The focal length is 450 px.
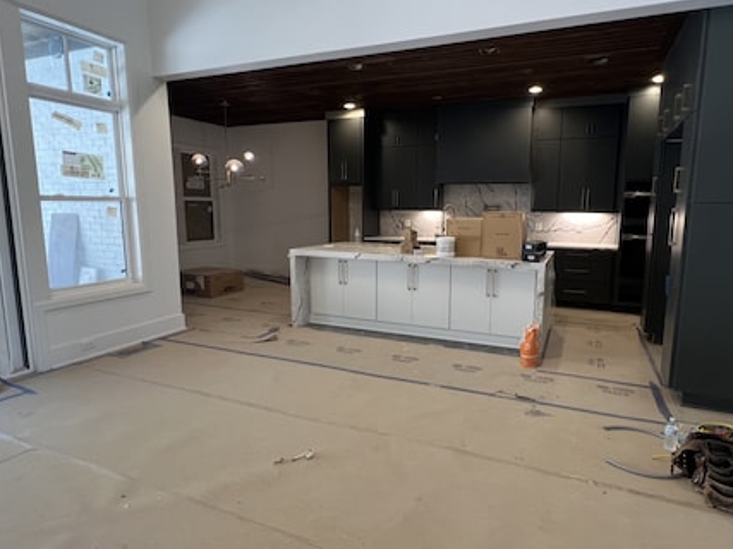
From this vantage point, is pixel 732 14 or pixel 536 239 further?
pixel 536 239

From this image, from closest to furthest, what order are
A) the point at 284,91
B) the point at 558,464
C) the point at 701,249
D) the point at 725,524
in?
the point at 725,524, the point at 558,464, the point at 701,249, the point at 284,91

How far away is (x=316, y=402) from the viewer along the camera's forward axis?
10.3 feet

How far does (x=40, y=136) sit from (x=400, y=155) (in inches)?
175

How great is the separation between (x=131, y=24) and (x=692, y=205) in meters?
4.89

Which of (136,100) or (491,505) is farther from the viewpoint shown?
(136,100)

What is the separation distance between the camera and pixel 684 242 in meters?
2.76

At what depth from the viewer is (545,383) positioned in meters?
3.33

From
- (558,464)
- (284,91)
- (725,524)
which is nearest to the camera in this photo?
(725,524)

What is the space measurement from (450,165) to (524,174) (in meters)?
1.05

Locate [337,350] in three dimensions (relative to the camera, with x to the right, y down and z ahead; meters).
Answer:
(-0.25, 0.71, 4.22)

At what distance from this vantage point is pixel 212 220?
863cm

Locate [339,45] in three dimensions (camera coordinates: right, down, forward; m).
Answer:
(-0.20, -1.85, 3.64)

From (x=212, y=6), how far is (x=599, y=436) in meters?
4.64

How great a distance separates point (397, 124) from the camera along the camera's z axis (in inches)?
270

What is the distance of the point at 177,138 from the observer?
785 centimetres

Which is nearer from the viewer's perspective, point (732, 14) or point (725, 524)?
point (725, 524)

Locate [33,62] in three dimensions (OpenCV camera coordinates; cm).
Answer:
(-259, -167, 377)

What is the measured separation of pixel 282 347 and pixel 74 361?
170cm

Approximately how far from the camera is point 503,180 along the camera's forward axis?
20.1ft

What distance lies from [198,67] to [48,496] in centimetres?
362

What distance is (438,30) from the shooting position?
3263 mm

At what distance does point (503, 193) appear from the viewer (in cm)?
651
